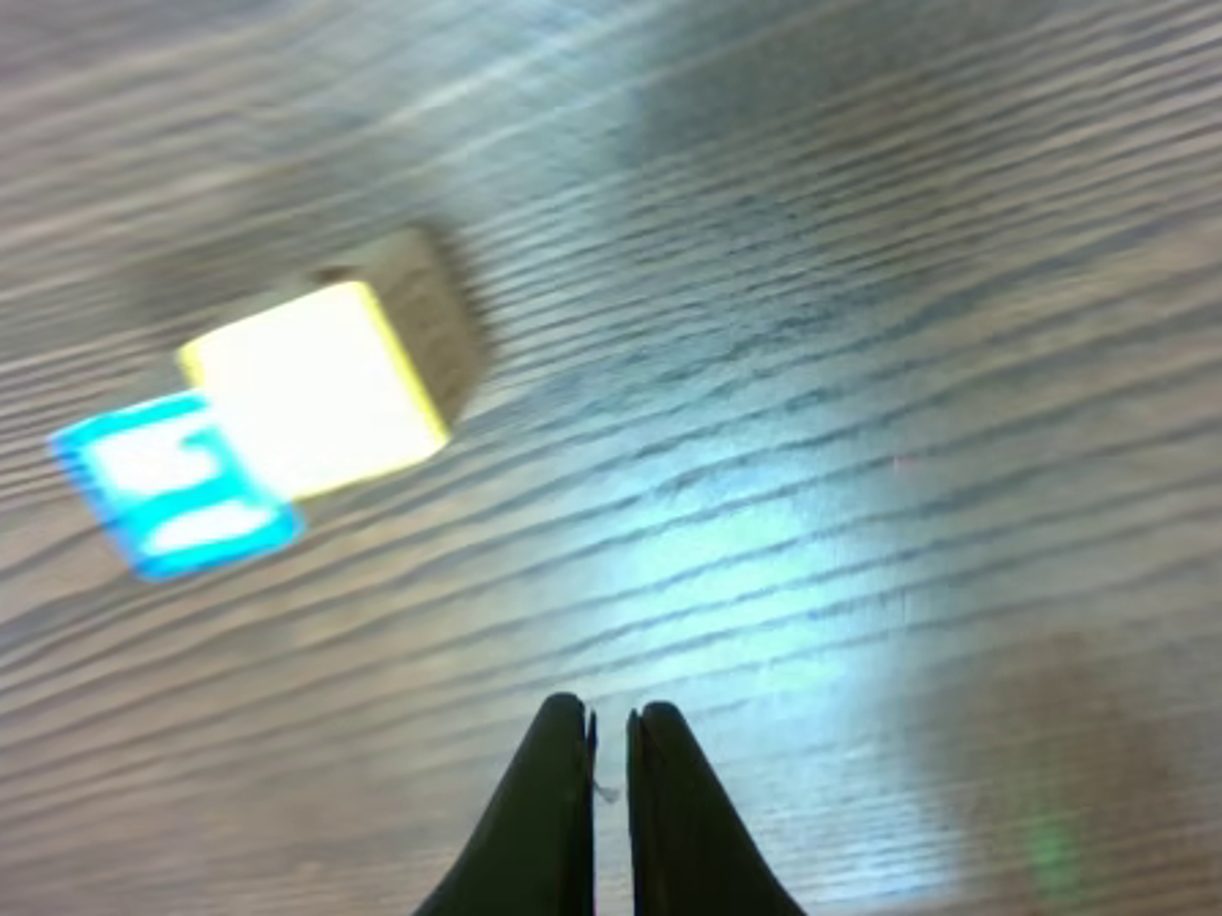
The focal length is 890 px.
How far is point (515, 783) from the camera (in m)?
0.072
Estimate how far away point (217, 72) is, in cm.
14.2
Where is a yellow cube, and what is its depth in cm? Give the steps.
Pixel: (334, 378)
Edge pixels: (230, 443), (465, 313)
Apparent size = √((465 - 230)² + (443 - 313)²) = 269 px
True size ≈ 4.3 cm
Depth = focal length × true size / apparent size = 890 × 4.3 / 269 = 14.2 cm
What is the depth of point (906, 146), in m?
0.137
